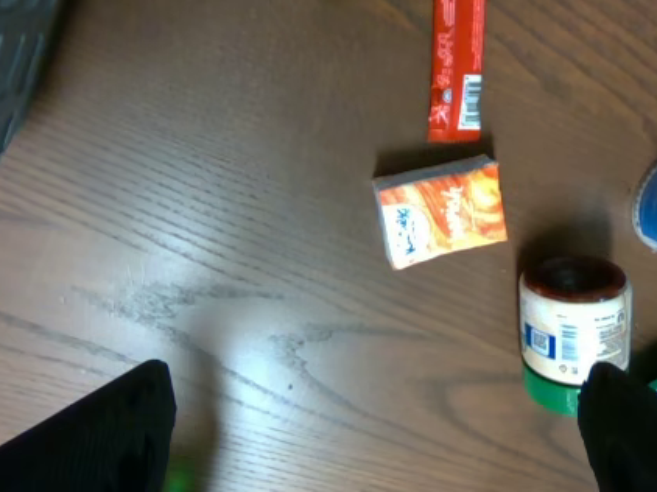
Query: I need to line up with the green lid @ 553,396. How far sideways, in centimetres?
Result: 11.6 centimetres right
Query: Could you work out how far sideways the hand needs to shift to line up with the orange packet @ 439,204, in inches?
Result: 1.5 inches right
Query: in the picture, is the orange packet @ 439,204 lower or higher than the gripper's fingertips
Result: higher
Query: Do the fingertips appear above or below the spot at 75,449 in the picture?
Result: above
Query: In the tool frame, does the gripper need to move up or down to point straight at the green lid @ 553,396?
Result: down
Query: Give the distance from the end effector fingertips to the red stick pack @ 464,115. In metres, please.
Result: 0.235 metres
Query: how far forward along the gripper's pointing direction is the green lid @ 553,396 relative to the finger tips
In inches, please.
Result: 6.5 inches
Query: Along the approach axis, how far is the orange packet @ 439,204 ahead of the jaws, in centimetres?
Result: 19.5 centimetres
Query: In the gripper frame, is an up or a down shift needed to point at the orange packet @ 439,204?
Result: down
